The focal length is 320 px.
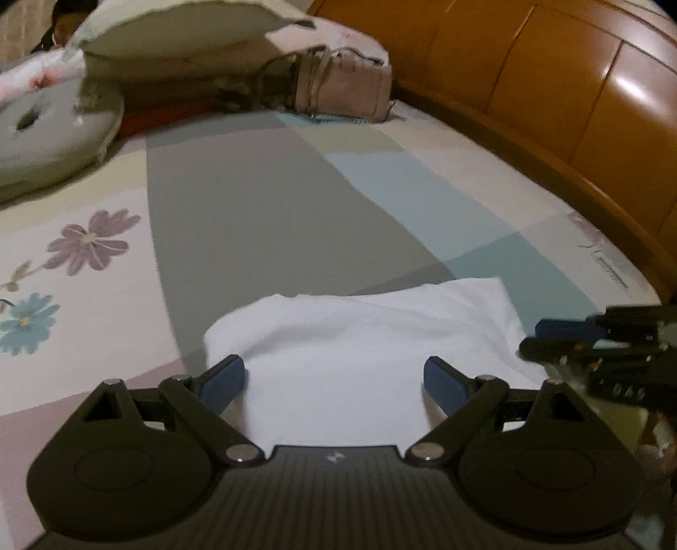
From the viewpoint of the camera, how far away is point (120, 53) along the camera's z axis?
1.092 feet

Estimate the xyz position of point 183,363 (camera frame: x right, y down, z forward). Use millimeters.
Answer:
(-93, 48, 180)

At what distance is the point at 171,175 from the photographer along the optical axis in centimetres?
33.1

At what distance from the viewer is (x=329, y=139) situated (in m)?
0.475

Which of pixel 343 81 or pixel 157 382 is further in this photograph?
pixel 343 81

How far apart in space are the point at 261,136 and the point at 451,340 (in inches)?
16.32

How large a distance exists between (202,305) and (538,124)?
2.448ft

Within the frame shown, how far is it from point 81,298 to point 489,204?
0.508 metres

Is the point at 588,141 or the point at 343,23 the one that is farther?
the point at 343,23

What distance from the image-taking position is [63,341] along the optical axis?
0.550ft

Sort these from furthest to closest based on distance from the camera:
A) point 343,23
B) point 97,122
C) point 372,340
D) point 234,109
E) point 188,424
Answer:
point 343,23 > point 234,109 > point 97,122 > point 372,340 > point 188,424

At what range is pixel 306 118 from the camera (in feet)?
1.773

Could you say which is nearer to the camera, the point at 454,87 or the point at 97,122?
the point at 97,122

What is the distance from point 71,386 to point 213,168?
11.63 inches

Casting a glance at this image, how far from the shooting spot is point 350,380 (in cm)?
15.0

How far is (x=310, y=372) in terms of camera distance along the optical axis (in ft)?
0.488

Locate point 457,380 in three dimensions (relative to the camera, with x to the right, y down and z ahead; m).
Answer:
(0.047, 0.036, 0.111)

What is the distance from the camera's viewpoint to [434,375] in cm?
13.0

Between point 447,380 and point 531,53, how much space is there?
0.812 meters

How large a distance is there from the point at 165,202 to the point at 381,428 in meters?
0.295

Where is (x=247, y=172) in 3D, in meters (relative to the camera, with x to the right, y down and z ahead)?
(-0.103, -0.137, 0.357)

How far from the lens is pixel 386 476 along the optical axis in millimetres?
54

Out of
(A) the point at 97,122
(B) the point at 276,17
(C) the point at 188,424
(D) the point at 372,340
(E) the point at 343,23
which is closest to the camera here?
(C) the point at 188,424
